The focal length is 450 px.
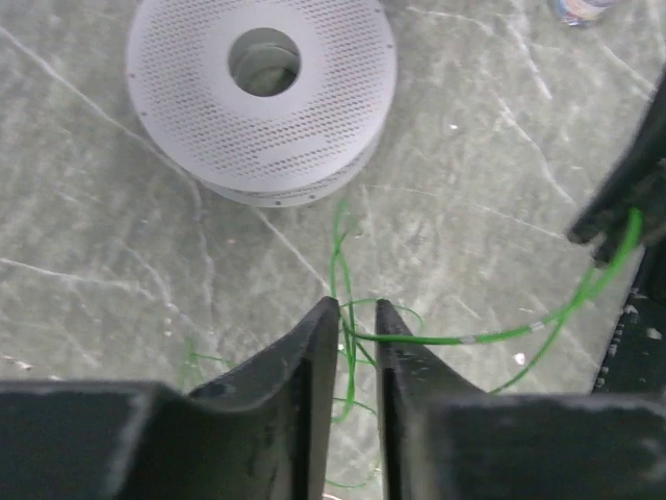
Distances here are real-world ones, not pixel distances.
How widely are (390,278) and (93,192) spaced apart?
0.266m

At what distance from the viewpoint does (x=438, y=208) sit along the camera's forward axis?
399 millimetres

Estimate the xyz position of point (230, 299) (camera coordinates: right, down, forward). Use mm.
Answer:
(-87, 42, 394)

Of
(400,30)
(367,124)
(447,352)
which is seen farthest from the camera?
(400,30)

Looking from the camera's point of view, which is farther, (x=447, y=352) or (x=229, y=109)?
(x=447, y=352)

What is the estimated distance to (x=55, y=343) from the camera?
15.43 inches

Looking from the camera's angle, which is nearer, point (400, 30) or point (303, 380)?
point (303, 380)

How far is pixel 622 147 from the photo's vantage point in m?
0.403

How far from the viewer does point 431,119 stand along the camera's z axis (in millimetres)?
406

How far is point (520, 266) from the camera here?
0.394 m

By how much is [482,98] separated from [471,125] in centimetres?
2.8

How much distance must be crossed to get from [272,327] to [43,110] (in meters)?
0.271

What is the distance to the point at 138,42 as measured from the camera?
13.55 inches

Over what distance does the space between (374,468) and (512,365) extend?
15.1 cm

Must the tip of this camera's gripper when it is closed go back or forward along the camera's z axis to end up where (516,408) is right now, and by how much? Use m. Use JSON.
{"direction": "back", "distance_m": 0.117}

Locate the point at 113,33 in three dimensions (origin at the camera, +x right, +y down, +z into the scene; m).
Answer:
(-0.192, -0.191, 0.414)

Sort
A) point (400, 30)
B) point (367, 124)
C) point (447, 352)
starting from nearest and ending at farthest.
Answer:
1. point (367, 124)
2. point (447, 352)
3. point (400, 30)

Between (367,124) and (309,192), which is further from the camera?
(309,192)

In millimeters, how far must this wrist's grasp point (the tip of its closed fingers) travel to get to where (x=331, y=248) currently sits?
249

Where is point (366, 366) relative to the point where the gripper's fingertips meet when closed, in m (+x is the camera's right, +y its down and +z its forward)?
(0.022, 0.082, 0.240)

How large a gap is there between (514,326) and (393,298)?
112mm

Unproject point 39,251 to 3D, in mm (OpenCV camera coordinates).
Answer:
(-245, 1, 398)

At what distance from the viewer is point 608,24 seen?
41.4 centimetres

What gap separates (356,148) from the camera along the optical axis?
1.104 ft

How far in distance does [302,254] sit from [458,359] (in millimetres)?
166

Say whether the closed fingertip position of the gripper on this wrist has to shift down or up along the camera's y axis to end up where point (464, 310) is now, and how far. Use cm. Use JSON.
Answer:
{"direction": "down", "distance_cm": 3.6}

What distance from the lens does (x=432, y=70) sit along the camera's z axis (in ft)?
1.346
